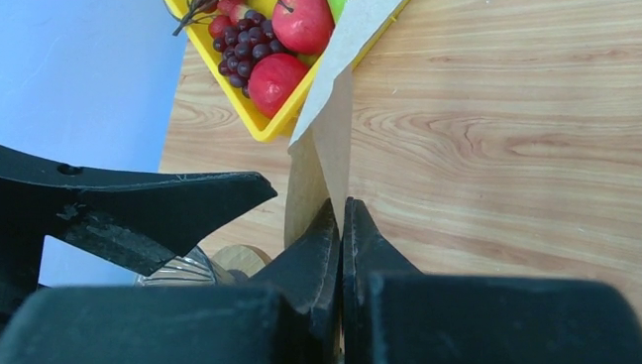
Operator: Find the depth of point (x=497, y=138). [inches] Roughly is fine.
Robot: ~15 in
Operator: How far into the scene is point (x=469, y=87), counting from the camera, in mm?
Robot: ~398 mm
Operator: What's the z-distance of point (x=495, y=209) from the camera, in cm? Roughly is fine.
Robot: ~37 cm
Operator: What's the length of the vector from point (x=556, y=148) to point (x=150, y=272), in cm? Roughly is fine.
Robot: ~32 cm
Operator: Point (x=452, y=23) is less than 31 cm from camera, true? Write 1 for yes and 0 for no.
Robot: 0
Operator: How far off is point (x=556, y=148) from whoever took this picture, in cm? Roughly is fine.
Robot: ~34 cm
